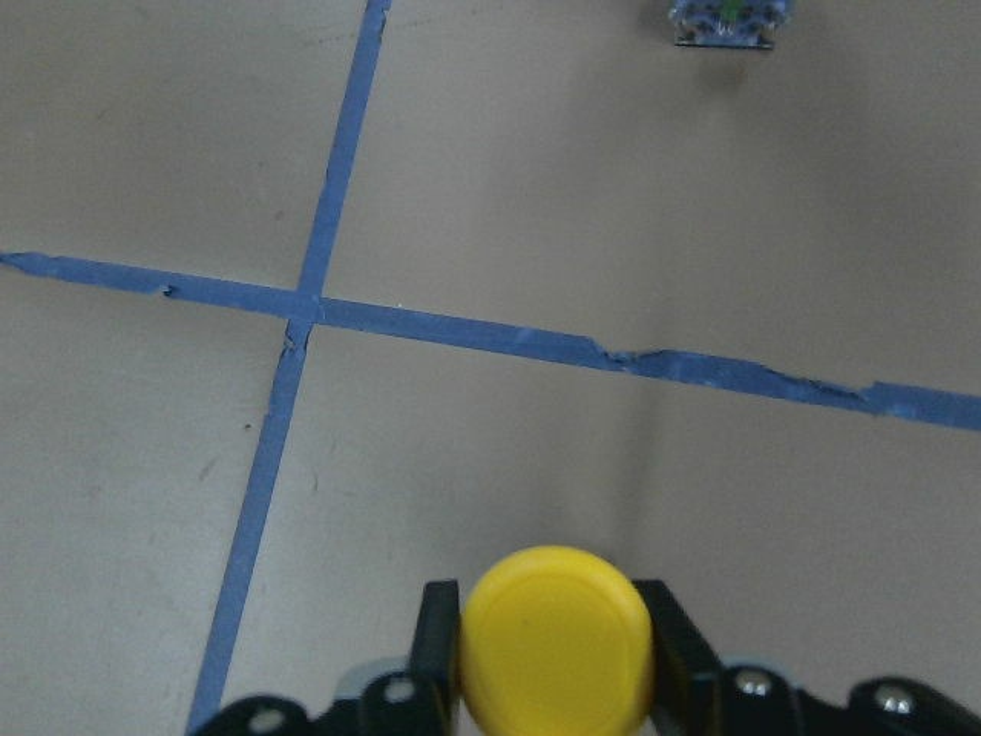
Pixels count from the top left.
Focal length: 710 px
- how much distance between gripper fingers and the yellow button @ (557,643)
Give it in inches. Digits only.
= 0.6
